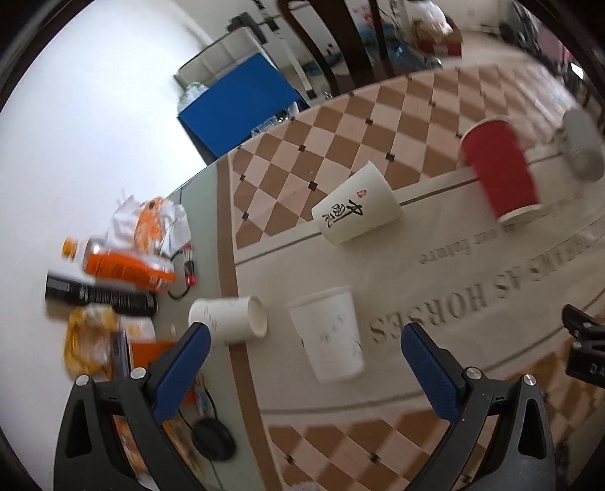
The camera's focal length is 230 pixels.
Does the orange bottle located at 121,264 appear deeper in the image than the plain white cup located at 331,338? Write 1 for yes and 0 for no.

1

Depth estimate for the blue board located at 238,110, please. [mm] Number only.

787

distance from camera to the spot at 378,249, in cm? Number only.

28.1

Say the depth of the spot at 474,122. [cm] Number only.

25.5

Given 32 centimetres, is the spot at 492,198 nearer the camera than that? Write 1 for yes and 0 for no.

1

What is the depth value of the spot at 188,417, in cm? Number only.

33.5

